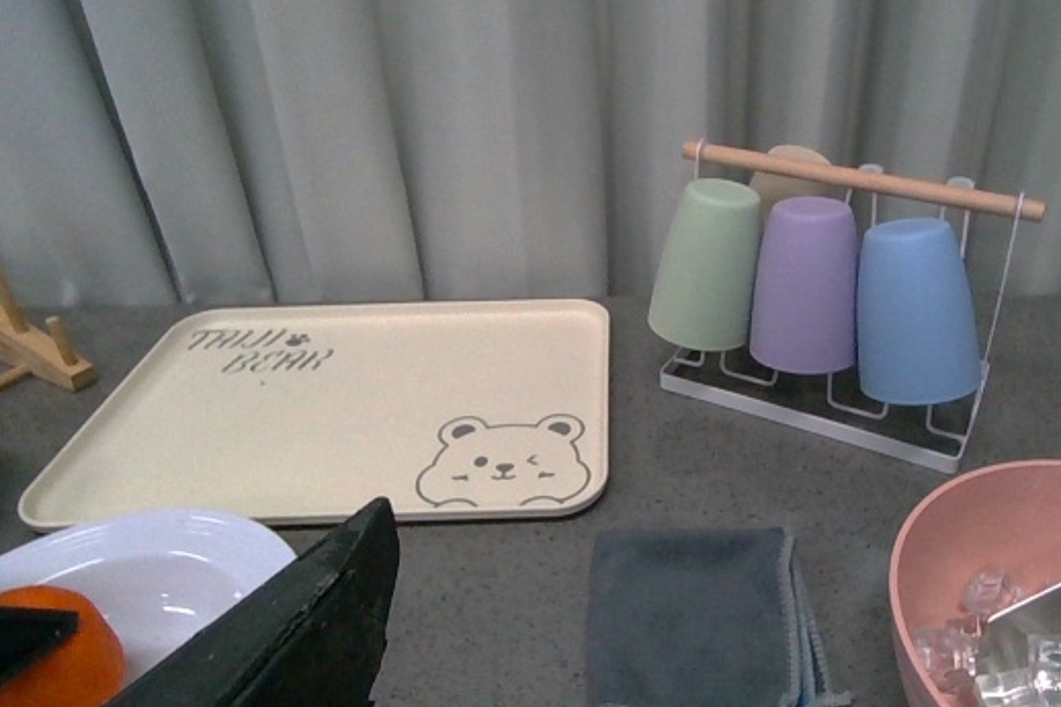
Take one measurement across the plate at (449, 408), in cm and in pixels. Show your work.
Physical size ≈ 38.5 cm
Edge pixels: (88, 421), (606, 406)
Size in pixels = √((606 - 88)² + (421 - 406)²) = 518 px
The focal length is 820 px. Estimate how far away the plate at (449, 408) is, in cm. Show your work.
Depth = focal length · physical size / size in pixels = 820 · 38.5 / 518 = 60.9 cm
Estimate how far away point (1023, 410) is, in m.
0.63
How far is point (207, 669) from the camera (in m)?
0.07
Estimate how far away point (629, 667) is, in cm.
41.8
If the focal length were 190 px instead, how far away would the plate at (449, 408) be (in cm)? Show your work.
Depth = focal length · physical size / size in pixels = 190 · 38.5 / 518 = 14.1 cm
